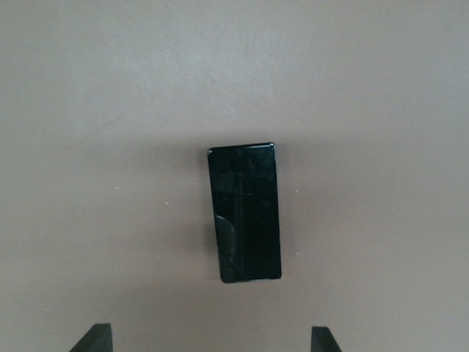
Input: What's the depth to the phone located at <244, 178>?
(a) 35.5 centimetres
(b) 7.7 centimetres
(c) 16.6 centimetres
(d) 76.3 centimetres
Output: (a)
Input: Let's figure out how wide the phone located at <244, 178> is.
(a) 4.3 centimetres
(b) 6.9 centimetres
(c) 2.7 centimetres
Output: (b)
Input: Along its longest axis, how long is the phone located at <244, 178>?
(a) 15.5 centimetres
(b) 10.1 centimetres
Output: (a)
